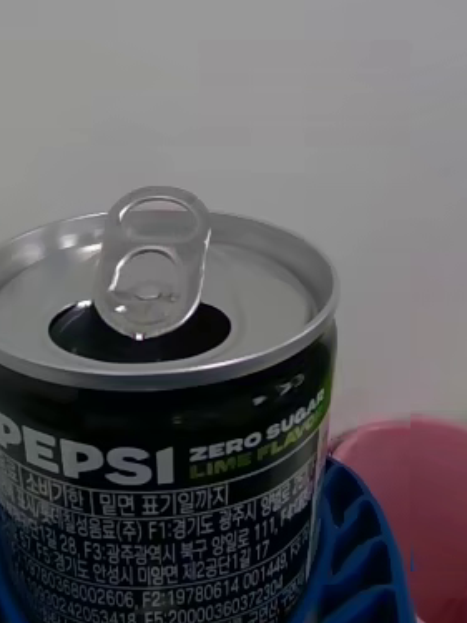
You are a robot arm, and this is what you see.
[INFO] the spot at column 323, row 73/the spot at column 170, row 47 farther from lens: the spot at column 323, row 73
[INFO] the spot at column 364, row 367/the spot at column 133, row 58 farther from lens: the spot at column 364, row 367
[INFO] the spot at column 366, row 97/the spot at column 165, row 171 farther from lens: the spot at column 366, row 97
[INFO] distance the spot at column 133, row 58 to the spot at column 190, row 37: 2.0 centimetres
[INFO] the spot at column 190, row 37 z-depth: 19.6 centimetres
